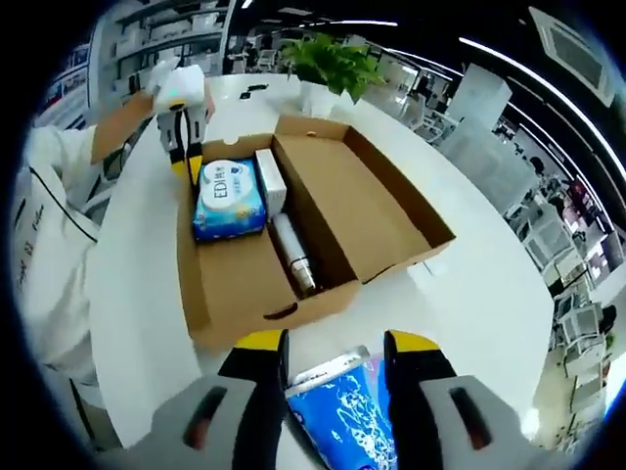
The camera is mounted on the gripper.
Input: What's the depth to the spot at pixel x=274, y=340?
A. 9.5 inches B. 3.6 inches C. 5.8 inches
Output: B
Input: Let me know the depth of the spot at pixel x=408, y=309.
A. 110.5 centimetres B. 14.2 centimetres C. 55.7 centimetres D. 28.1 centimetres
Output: D
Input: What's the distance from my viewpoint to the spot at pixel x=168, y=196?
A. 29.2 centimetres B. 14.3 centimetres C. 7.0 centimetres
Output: A
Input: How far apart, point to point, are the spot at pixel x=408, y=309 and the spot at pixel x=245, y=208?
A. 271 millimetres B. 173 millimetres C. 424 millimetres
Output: A
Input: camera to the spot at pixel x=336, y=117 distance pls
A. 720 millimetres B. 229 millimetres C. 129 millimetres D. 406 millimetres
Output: A
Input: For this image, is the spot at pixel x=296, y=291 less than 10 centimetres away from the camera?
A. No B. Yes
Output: A
